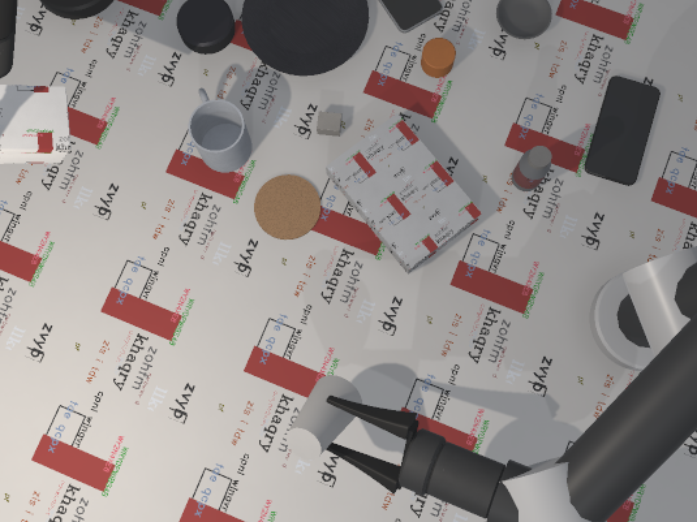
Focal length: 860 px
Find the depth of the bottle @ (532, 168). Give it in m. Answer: 1.18
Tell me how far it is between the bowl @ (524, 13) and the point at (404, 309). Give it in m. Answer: 0.49
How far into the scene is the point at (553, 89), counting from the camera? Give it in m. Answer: 1.29
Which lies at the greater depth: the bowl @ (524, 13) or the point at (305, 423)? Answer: bowl @ (524, 13)
